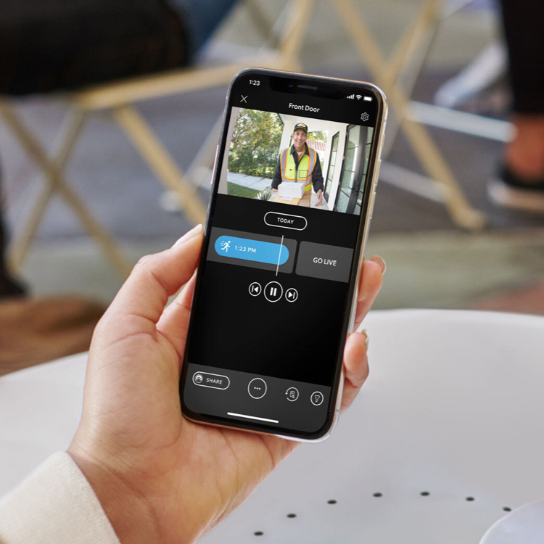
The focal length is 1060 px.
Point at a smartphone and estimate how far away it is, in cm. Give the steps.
Pixel: (281, 254)
Endpoints: (252, 431), (313, 77)
Apparent span = sqrt((313 - 252)^2 + (431 - 77)^2) = 359 px
Actual span: about 14.2 cm
Depth = focal length * actual span / apparent span = 1060 * 14.2 / 359 = 41.9 cm
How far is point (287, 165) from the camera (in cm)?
41.3
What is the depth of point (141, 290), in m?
0.41
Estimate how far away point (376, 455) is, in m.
0.43
